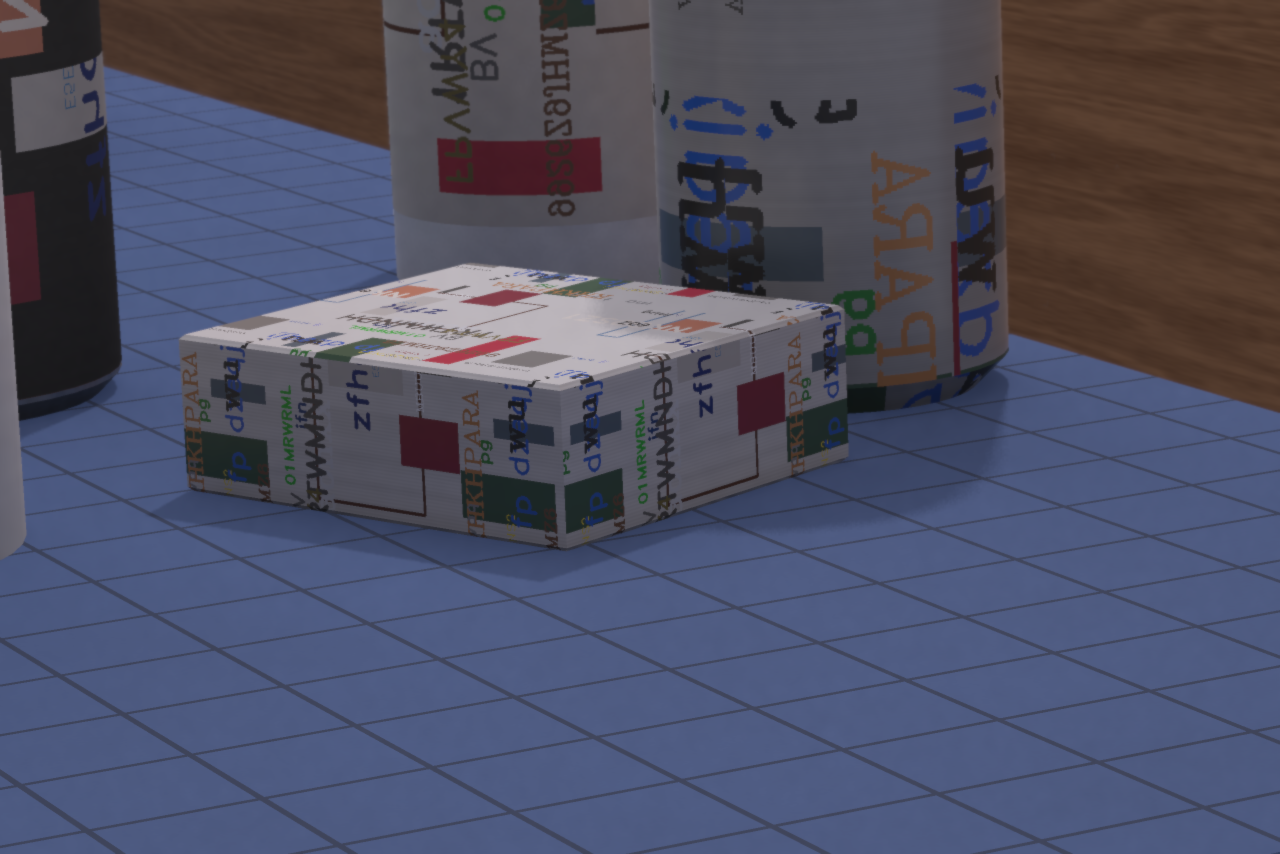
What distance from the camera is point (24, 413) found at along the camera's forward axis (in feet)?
2.96

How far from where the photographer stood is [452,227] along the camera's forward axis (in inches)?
39.62

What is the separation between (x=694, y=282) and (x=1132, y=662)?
19.6 centimetres

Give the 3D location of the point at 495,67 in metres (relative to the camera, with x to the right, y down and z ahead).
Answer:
(-0.030, -0.074, 0.993)

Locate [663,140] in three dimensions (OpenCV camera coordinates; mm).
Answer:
(4, -53, 887)

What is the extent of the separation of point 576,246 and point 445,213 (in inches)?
1.14

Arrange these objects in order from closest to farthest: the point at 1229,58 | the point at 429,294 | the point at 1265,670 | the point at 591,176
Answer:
the point at 1265,670 < the point at 429,294 < the point at 591,176 < the point at 1229,58

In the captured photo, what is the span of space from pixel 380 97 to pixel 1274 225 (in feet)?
1.95

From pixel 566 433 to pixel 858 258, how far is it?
105 mm

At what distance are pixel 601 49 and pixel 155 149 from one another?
250mm

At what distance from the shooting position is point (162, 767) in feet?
2.21

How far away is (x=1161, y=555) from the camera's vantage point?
0.77m

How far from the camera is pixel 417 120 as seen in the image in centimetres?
100.8

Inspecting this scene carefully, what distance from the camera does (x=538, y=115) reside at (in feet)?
3.26

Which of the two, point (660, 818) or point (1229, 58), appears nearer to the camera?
point (660, 818)

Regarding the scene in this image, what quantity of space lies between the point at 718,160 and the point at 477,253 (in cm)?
14.1

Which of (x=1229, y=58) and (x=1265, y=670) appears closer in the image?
(x=1265, y=670)

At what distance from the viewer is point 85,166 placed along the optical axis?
2.969ft

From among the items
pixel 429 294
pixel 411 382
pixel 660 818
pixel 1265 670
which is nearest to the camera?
pixel 660 818

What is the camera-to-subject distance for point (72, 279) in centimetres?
90.4

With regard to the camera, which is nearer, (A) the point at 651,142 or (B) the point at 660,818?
(B) the point at 660,818

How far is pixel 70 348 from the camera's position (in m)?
0.91

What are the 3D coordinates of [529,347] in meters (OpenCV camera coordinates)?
(-0.019, -0.013, 0.812)
